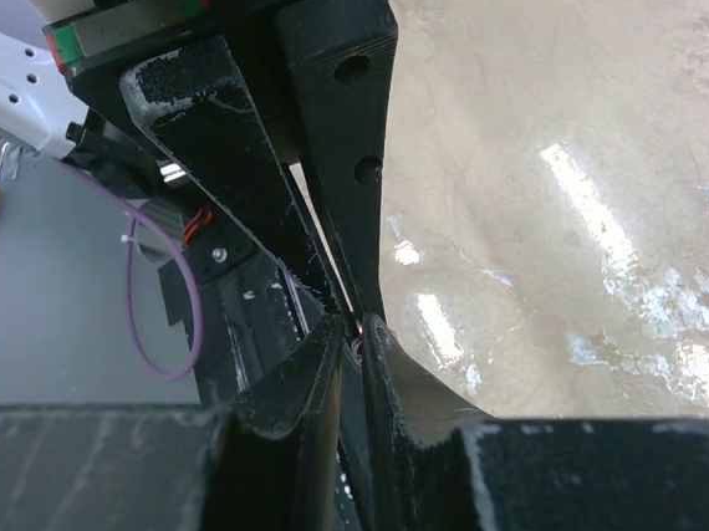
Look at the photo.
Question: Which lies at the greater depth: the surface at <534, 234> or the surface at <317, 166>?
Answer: The surface at <534, 234>.

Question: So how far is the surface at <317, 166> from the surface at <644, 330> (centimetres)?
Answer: 25.5 cm.

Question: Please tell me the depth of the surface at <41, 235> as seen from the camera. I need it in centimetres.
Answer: 61.7 cm.

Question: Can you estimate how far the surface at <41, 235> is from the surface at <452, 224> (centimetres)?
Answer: 53.6 cm.

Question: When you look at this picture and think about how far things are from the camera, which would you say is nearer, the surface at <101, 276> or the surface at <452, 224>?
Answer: The surface at <452, 224>.

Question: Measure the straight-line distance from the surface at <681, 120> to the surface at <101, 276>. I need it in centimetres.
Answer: 54.7 cm.

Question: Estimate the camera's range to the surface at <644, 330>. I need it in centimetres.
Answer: 28.7 cm.

